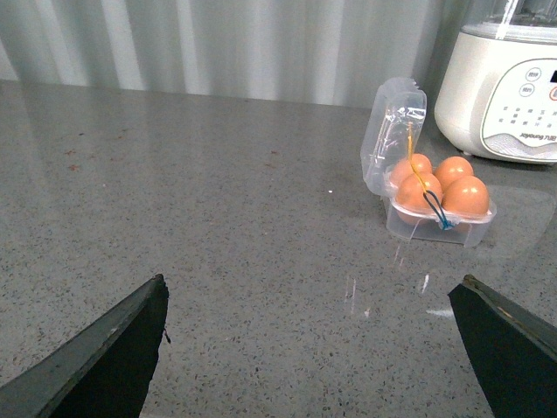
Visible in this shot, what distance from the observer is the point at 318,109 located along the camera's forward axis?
0.725 meters

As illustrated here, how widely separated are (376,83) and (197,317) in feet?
2.112

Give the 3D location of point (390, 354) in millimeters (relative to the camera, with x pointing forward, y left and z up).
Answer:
(232, -75, -98)

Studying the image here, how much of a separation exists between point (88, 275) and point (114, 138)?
1.030 ft

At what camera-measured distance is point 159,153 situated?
0.495 metres

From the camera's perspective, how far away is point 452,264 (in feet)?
1.039

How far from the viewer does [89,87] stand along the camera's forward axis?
0.785 metres

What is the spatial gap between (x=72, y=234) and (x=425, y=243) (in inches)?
13.37

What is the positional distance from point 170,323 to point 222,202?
168 millimetres

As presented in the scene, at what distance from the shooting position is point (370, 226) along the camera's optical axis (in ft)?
1.184

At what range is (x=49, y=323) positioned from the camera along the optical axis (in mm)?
241

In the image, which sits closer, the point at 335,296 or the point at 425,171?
the point at 335,296

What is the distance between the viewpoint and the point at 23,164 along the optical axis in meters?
0.445

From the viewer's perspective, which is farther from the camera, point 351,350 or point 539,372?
point 351,350

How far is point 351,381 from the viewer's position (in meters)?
0.214

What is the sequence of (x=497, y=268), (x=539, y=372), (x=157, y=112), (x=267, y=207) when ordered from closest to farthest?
(x=539, y=372), (x=497, y=268), (x=267, y=207), (x=157, y=112)

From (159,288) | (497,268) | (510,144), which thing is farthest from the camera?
(510,144)

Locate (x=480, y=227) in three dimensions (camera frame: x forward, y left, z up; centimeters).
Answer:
(32.9, -19.2, -1.8)

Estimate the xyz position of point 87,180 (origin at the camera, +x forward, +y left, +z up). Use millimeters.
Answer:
(417, 230, 34)

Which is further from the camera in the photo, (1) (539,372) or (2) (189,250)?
(2) (189,250)

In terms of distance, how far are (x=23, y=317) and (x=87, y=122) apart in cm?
43.5

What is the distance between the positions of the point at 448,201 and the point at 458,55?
31.9cm

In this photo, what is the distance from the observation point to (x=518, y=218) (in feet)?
1.288
